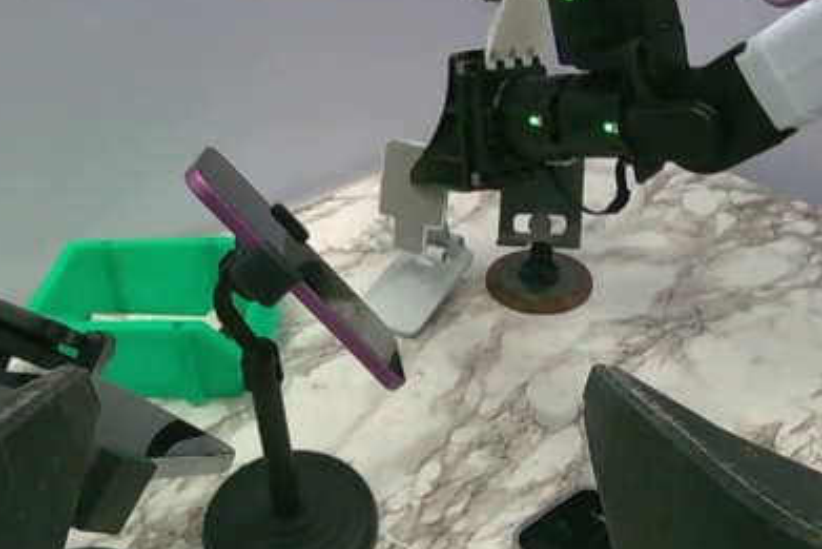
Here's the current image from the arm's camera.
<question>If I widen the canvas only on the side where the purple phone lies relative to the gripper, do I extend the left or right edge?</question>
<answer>left</answer>
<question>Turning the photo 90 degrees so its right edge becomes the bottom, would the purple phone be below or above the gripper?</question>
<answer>above</answer>
